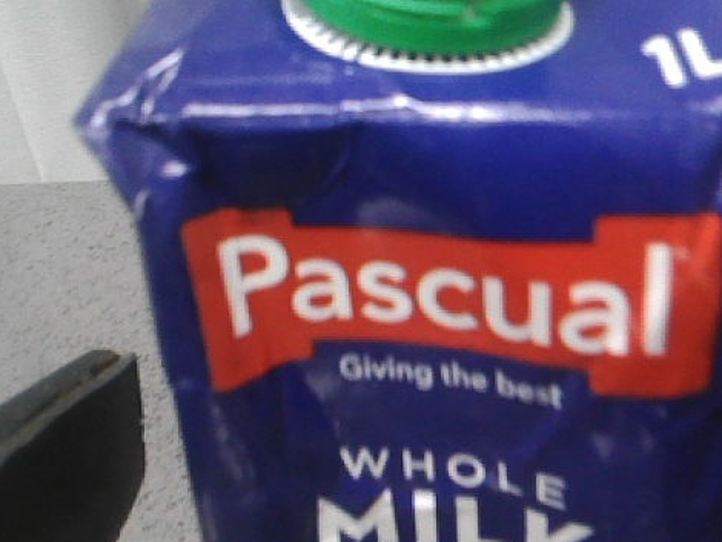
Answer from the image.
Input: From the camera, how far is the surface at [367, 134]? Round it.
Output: 6 cm.
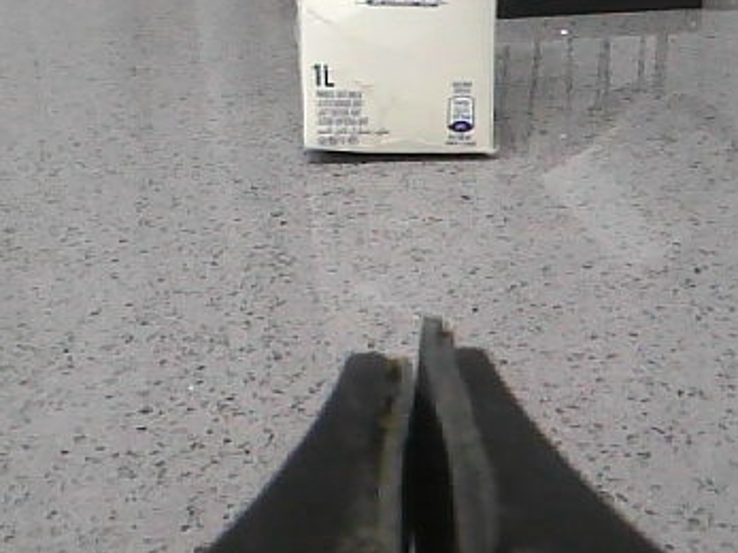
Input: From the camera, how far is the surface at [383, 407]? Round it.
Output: 11 cm.
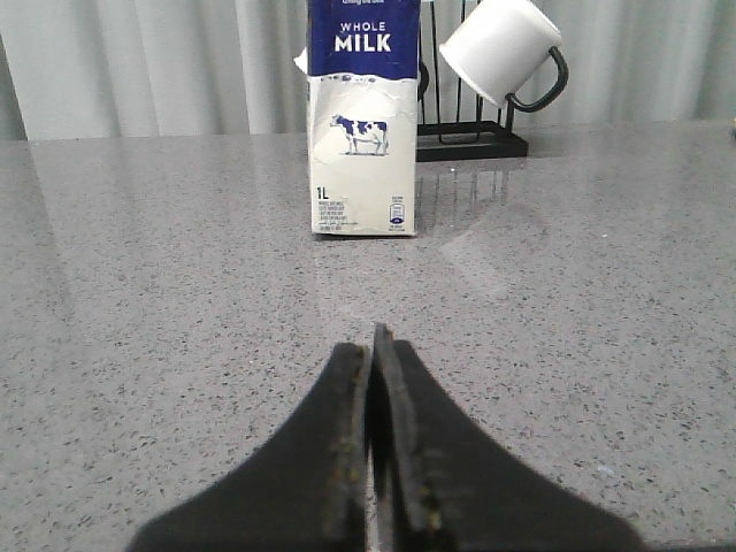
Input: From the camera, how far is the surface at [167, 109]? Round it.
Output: 75 cm.
